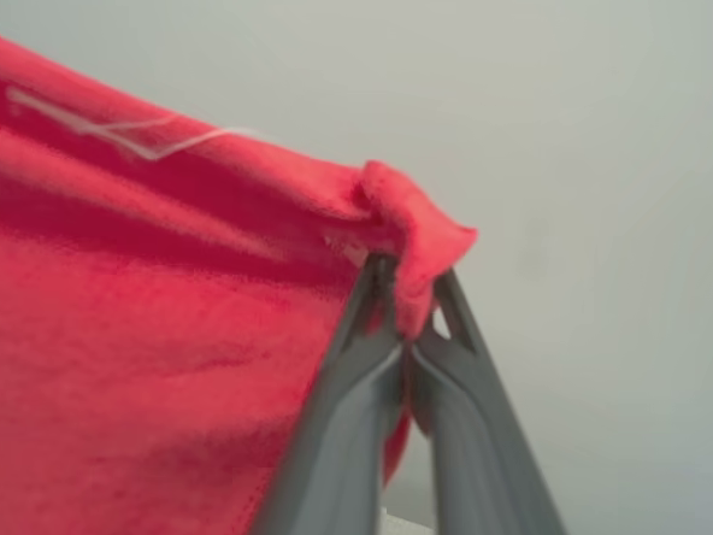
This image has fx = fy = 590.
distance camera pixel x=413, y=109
Depth: 49.4 cm.
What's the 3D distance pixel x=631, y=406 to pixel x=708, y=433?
Close to 7.7 cm.
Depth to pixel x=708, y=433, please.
I'd say 57.3 cm.
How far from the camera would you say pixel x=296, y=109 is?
I'd say 52.8 cm.
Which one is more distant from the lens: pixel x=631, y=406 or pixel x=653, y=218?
I think pixel x=631, y=406.
